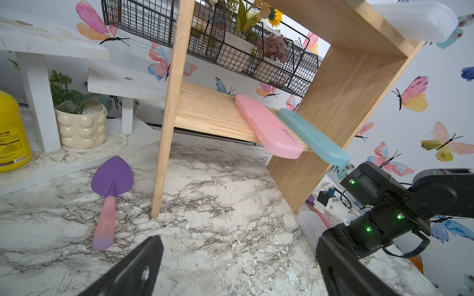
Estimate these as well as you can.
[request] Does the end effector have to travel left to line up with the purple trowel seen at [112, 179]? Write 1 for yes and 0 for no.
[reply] 1
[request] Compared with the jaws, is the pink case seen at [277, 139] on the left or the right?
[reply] right
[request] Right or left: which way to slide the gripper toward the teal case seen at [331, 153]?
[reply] right
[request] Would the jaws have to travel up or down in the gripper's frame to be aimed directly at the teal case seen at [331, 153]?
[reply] down
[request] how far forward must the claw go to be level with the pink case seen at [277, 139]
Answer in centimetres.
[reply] ~17.6 cm
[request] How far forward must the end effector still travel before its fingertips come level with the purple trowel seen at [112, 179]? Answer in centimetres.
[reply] ~22.8 cm
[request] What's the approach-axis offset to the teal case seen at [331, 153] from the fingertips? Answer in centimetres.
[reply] ~20.9 cm
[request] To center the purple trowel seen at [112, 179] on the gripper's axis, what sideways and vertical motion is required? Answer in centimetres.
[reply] left by 27.0 cm; down by 12.2 cm
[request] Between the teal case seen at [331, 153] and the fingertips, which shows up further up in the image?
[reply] the teal case seen at [331, 153]
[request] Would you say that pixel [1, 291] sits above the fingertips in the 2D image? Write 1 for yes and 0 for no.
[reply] 0
